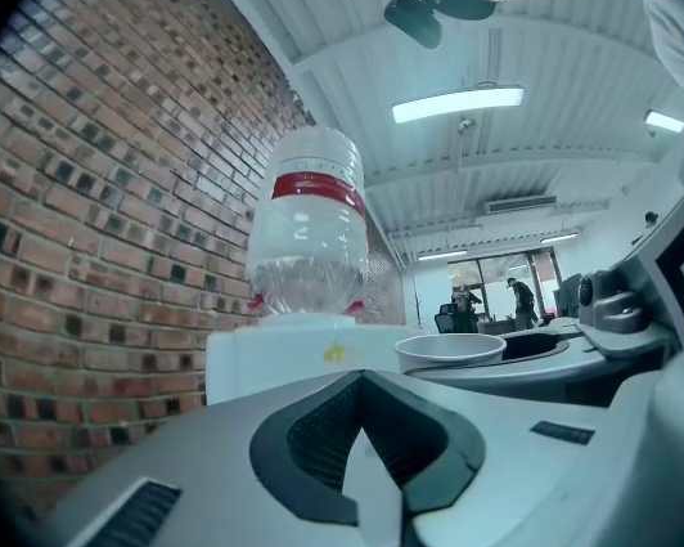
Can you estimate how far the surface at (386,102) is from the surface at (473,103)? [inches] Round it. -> 34
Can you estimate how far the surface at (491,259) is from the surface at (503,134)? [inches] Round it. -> 136
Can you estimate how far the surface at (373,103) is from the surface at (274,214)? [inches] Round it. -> 83
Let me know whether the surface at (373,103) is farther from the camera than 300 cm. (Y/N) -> N
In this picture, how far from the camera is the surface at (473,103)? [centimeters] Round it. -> 107
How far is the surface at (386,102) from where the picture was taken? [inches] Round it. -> 61
